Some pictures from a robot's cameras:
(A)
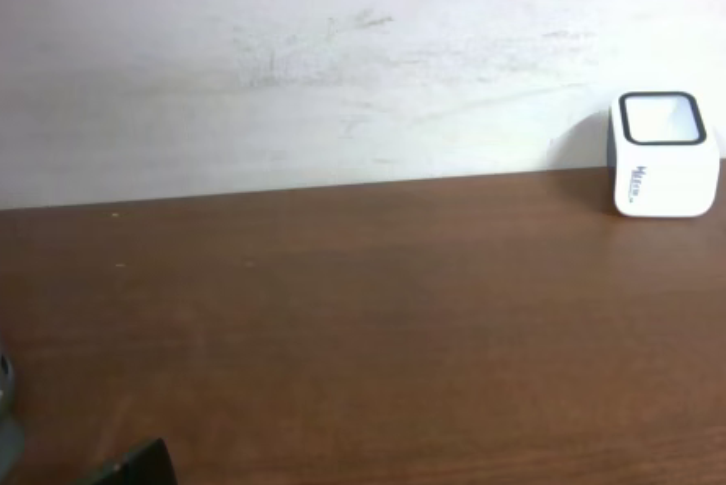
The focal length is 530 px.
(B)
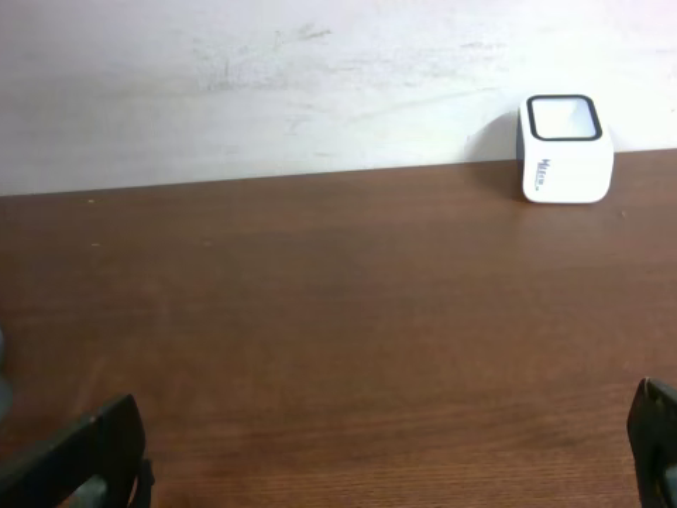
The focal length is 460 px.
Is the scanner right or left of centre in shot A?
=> right
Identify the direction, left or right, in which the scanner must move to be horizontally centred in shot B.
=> left
